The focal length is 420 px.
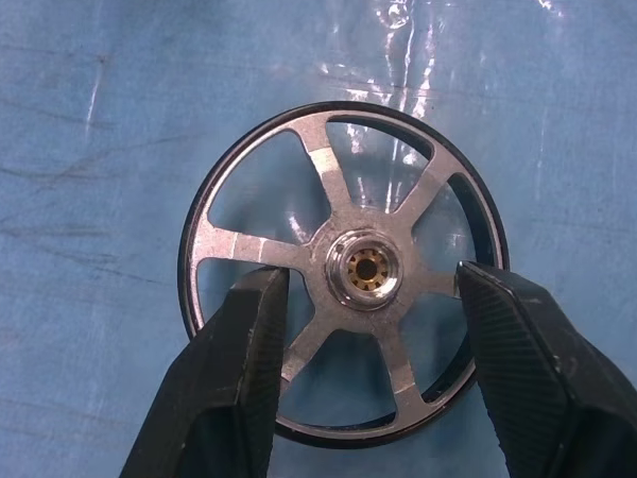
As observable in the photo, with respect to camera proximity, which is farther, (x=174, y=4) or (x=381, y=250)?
(x=174, y=4)

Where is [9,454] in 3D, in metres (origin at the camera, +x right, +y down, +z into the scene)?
(-0.098, 0.069, 0.133)

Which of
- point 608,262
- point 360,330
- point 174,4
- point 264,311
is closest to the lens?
point 264,311

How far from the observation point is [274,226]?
0.135m

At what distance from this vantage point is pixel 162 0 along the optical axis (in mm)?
153

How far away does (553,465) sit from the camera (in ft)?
0.208

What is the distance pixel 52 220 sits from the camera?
0.470ft

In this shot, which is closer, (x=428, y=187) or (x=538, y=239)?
(x=428, y=187)

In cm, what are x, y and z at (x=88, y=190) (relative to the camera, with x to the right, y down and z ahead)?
(-7.9, -1.7, 14.4)

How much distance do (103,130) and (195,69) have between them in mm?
39

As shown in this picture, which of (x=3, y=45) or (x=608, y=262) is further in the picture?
(x=3, y=45)

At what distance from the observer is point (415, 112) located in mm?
141

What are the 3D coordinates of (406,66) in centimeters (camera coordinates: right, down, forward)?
(3.1, -6.0, 14.5)

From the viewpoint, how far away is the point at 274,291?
8.9cm

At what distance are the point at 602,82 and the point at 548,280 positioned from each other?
0.073m

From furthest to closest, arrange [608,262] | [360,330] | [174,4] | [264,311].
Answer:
[174,4] > [608,262] > [360,330] > [264,311]

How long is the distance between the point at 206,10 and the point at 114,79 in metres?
0.042

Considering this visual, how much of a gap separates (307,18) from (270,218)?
75mm

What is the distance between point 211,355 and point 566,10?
16.5 centimetres

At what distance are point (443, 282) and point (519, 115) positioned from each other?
0.072 meters

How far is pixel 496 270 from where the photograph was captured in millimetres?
93

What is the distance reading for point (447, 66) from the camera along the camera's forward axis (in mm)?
144

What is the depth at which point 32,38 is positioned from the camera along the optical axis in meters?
0.154
